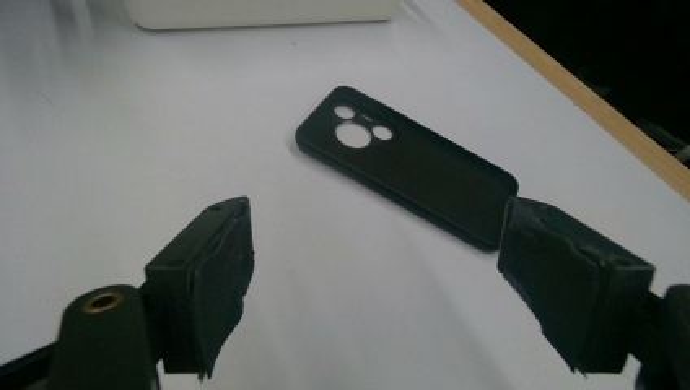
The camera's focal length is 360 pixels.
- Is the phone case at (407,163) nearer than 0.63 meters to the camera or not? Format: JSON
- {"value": true}
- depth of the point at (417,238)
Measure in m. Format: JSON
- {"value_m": 0.236}
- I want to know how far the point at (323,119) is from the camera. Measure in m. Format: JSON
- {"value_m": 0.274}
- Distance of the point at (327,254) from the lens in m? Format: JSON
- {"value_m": 0.214}
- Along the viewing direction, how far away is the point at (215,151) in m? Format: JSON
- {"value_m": 0.241}
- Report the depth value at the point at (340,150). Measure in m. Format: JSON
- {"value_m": 0.261}
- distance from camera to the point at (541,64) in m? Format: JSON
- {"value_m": 0.458}
